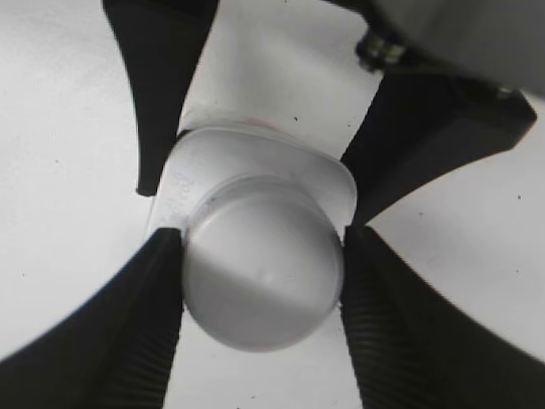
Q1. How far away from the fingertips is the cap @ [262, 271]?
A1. 0.4 cm

